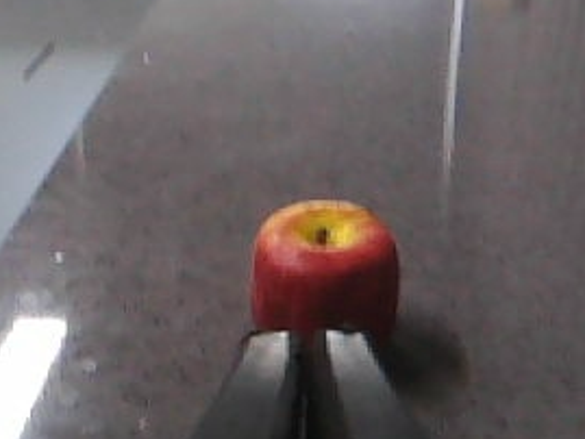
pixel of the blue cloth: Blue cloth not visible
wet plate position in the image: No wet plate in view
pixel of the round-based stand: Not found
